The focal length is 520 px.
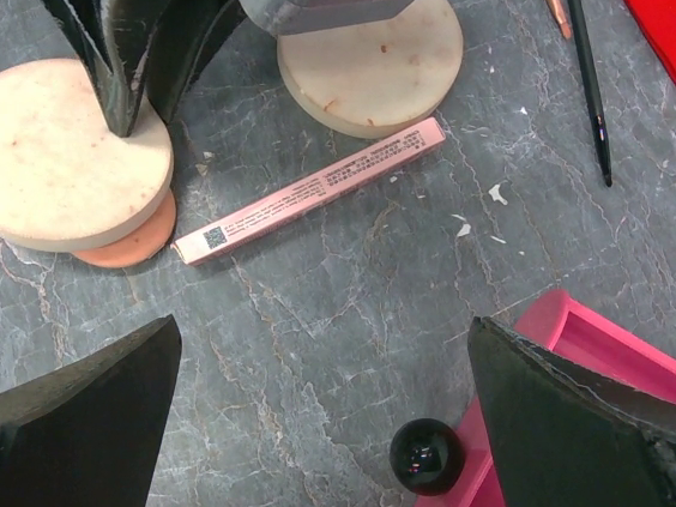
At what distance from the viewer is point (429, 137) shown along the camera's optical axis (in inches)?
9.30

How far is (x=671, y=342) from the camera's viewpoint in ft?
0.835

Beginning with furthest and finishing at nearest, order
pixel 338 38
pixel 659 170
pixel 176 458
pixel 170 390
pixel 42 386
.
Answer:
pixel 659 170 → pixel 338 38 → pixel 176 458 → pixel 170 390 → pixel 42 386

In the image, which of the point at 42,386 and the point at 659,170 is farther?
the point at 659,170

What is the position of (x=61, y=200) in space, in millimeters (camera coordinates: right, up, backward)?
(-110, 21, -204)

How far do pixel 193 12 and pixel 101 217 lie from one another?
0.285 ft

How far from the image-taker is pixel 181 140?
0.247 metres

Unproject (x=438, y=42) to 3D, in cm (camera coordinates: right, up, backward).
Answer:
(4.8, 10.1, -25.2)

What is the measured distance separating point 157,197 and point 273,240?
0.056m

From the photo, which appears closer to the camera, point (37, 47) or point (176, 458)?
point (176, 458)

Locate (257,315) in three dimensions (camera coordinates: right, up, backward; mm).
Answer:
(-37, -29, -238)

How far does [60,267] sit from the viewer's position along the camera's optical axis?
233mm

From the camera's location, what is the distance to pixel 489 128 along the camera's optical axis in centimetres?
26.2

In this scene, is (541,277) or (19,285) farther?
(541,277)

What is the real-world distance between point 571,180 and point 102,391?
0.239 meters

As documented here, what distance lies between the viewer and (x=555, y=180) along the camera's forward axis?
26.1cm

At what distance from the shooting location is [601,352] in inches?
9.21

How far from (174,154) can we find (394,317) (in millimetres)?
130

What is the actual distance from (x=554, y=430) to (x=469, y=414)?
0.149 metres

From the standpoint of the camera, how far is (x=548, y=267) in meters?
0.254

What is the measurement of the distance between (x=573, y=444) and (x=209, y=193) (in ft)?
0.645

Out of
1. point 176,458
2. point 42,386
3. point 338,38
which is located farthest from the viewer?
point 338,38

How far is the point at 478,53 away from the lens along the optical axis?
0.267 metres
